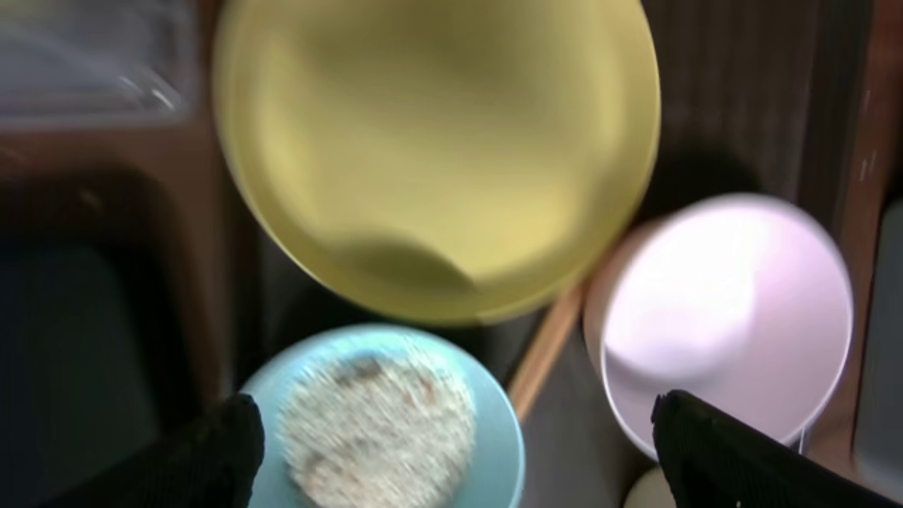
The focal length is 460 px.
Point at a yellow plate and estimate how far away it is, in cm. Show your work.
Position in the image: (438, 124)
Edges: (229, 161), (652, 161)
Apparent span = 652 - 229 = 423 px
Real span ≈ 17.9 cm
Depth = focal length · real span / apparent span = 460 · 17.9 / 423 = 19.5 cm
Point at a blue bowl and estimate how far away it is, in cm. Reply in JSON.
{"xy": [490, 487], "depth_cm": 20.1}
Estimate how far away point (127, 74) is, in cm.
18.8
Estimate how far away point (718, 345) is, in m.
0.245
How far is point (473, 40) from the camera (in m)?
0.206
